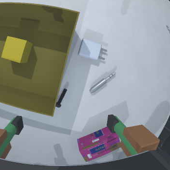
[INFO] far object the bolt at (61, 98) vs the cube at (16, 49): The bolt
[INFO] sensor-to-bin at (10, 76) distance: 8.3 inches
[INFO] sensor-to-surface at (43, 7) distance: 5.2 inches
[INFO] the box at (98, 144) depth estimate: 9.2 inches
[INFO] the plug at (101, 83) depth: 9.6 inches
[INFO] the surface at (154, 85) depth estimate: 11.4 inches
